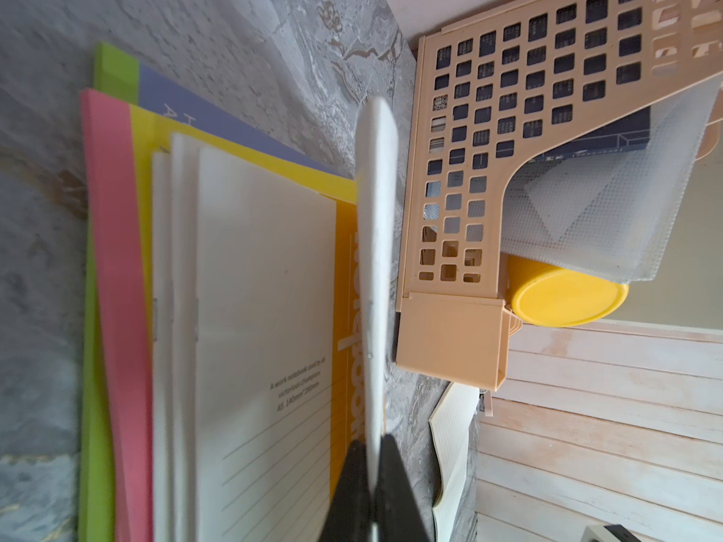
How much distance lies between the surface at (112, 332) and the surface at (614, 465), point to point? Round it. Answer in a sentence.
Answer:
Taking depth into account, the surface at (112, 332) and the surface at (614, 465) are 92 cm apart.
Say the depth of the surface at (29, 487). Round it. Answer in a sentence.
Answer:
The camera sees the surface at (29, 487) at a depth of 9 cm.
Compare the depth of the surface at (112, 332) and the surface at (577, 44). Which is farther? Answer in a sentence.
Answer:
Comparing the surface at (112, 332) with the surface at (577, 44), the object at greater depth is the surface at (577, 44).
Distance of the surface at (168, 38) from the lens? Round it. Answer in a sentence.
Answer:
From the viewpoint of this photo, the surface at (168, 38) is 12 cm away.
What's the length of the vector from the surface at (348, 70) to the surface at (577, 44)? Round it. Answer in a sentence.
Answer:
The distance separating the surface at (348, 70) and the surface at (577, 44) is roughly 19 cm.
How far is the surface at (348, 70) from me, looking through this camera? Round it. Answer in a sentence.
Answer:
As far as I can tell, the surface at (348, 70) is 21 cm from the camera.
